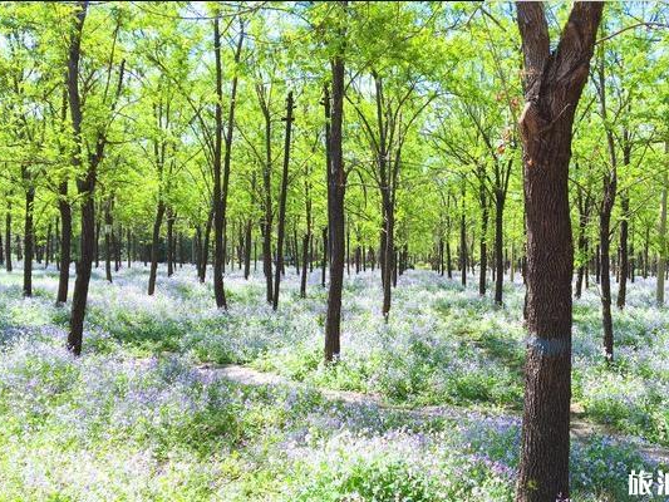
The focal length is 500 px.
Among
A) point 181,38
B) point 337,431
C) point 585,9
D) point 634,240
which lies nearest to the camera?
point 585,9

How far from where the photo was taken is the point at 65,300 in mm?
19010

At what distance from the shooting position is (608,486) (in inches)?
248

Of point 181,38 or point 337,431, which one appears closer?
point 337,431

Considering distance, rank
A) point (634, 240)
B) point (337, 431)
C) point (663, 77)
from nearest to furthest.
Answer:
point (337, 431), point (663, 77), point (634, 240)

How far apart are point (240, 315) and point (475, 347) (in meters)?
8.89

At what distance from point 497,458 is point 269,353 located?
27.8 feet

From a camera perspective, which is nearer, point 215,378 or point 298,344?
point 215,378

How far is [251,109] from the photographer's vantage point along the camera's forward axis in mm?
23770

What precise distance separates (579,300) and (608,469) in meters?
22.2

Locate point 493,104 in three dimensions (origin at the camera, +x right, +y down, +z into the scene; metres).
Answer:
(4.75, -4.35, 14.92)

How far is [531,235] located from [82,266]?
10462 mm

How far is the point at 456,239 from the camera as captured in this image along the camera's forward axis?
60.6 m

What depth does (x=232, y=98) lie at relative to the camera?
20570 mm

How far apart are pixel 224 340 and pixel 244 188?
19234mm

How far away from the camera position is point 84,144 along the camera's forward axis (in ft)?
40.6

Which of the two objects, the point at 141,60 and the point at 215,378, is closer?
the point at 215,378

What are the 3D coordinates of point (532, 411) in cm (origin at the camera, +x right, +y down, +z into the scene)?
(197, 159, 496)

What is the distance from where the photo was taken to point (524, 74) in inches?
183

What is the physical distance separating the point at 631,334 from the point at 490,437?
1260 centimetres

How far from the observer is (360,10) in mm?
6913

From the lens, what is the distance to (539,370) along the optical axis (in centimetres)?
489

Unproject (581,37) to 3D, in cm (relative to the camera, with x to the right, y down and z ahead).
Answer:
(215, -186, 436)
